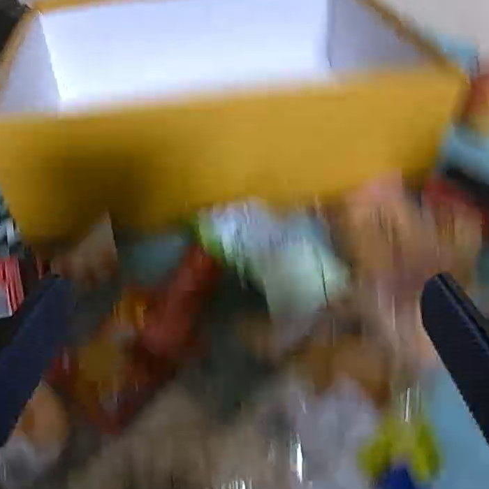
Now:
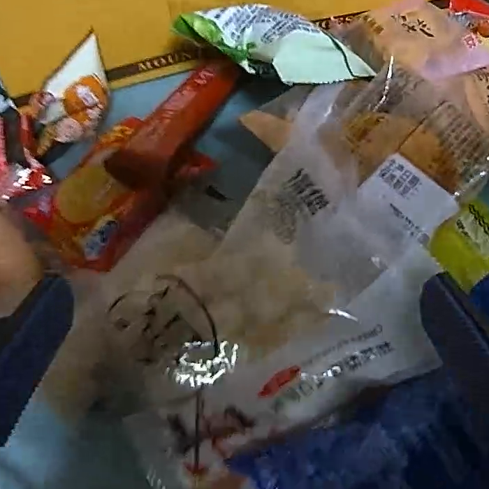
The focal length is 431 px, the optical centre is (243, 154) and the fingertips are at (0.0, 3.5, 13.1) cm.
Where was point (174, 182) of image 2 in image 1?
[178, 360]
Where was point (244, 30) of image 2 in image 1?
[243, 248]
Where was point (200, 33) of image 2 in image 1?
[205, 244]
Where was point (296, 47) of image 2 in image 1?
[284, 275]
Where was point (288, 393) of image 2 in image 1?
out of view
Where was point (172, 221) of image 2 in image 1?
[177, 394]
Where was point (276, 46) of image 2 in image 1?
[268, 273]
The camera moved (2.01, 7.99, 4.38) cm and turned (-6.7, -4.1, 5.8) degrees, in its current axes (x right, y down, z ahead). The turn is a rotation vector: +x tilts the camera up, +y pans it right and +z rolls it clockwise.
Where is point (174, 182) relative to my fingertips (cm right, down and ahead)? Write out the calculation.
Match in image 1: (178, 360)
Lens distortion: too large to triangulate
Depth ≈ 18.6 cm
Right of the camera = (x − centre x) × depth ÷ focal length = (174 − 243) × 18.6 ÷ 431 = -3.0 cm
Down from the camera = (y − centre y) × depth ÷ focal length = (182 − 154) × 18.6 ÷ 431 = 1.2 cm
Offset = (right, down, depth) − fingertips = (-3.0, 1.2, 18.6) − (0.0, 3.5, 13.1) = (-3.0, -2.3, 5.5) cm
Between the fingers? no
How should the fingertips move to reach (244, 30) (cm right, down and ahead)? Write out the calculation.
Match in image 1: (243, 248)
Lens distortion: small
Without the rotation = (243, 248) rotated by (6.7, 4.1, -5.8) degrees = (280, 195)
Disparity in y = 195 − 30 = 165 px
Pixels from centre = 195 − 154 = 41 px
Depth = (focal length × move down − pixels from centre × move ahead) ÷ disparity = (431 × 7.99 − 41 × 4.38) ÷ 165 = (3443.69 − 179.58) ÷ 165 = 3264.11 ÷ 165 = 19.8 cm
Right of the camera ≈ 0.0 cm
Down from the camera ≈ -5.9 cm
Offset = (right, down, depth) − fingertips = (0.0, -5.9, 19.8) − (0.0, 3.5, 13.1) = (0.0, -9.4, 6.7) cm
Between the fingers? no
